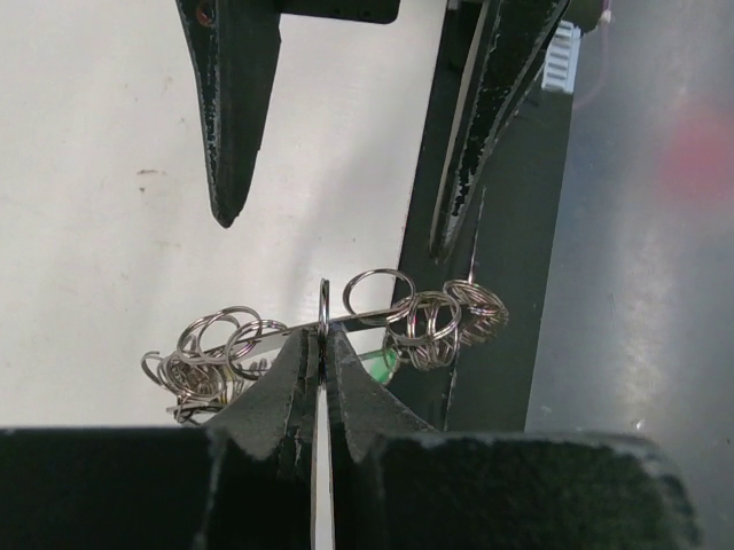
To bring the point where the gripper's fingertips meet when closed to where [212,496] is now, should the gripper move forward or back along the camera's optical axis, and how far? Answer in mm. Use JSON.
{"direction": "back", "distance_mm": 116}

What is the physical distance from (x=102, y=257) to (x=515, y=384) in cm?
36.6

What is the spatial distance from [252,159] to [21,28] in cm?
43.4

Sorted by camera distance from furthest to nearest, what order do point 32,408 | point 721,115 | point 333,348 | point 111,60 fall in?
point 721,115 > point 111,60 > point 32,408 > point 333,348

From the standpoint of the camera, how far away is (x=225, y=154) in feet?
0.444

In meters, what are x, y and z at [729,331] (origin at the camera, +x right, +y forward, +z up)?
(0.310, 0.447, -0.049)

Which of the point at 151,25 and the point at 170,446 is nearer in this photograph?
the point at 170,446

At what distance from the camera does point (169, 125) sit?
43.0 centimetres

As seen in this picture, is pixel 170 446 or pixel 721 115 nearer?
pixel 170 446

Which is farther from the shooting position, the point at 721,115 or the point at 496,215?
the point at 721,115

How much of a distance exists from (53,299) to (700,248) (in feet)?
1.846

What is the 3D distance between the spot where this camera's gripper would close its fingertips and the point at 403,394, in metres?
0.280

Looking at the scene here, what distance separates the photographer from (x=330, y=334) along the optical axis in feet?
0.452

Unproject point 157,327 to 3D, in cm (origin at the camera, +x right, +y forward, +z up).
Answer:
(-17.7, 40.7, -4.4)

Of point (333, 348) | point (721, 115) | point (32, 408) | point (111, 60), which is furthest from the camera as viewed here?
point (721, 115)

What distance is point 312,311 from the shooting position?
419 mm

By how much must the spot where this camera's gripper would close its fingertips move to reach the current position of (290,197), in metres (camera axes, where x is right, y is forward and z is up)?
(-0.054, 0.282, 0.087)

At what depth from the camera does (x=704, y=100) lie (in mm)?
477

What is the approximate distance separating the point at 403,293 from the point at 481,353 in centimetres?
8.2

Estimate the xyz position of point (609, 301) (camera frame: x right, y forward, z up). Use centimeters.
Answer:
(20.7, 44.2, -2.3)

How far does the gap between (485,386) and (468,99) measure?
338 mm

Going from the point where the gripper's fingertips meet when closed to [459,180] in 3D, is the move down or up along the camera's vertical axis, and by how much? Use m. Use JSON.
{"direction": "up", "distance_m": 0.044}

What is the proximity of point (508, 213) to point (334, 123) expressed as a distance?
0.172 metres

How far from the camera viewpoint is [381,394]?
0.095 meters

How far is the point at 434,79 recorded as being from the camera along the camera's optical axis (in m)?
0.456

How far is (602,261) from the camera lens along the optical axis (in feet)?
1.466

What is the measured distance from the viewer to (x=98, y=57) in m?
0.432
